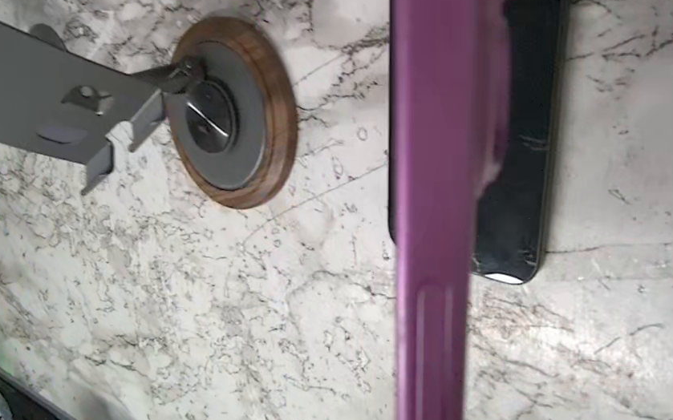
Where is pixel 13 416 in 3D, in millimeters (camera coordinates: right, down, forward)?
(-318, 194, 601)

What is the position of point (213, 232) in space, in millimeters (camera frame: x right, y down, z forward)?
(-70, 12, 337)

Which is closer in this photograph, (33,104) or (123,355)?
(33,104)

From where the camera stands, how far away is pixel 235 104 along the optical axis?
0.937 ft

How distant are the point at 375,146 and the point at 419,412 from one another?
0.634ft

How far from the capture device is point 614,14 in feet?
0.55

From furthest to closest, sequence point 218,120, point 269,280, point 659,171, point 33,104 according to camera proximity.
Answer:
point 269,280, point 218,120, point 33,104, point 659,171

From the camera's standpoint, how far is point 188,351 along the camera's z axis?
0.39 meters

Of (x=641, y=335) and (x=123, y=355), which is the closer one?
(x=641, y=335)

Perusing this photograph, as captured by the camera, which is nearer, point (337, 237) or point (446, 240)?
point (446, 240)

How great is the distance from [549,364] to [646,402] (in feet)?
0.13

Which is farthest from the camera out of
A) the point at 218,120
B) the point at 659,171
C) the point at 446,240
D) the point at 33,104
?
the point at 218,120

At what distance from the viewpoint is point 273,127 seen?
273mm

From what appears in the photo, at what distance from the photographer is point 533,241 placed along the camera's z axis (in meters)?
0.20

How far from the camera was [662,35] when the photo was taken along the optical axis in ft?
0.53

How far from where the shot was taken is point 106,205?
1.343 feet

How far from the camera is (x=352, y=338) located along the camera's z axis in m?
0.28

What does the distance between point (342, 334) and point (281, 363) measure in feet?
0.18

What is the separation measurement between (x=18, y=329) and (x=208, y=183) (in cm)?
35.5

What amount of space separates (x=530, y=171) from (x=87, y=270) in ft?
1.21

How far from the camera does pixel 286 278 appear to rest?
30.6cm

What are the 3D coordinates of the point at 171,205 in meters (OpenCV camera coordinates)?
(-0.100, -0.003, 0.360)

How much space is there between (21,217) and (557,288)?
1.505ft
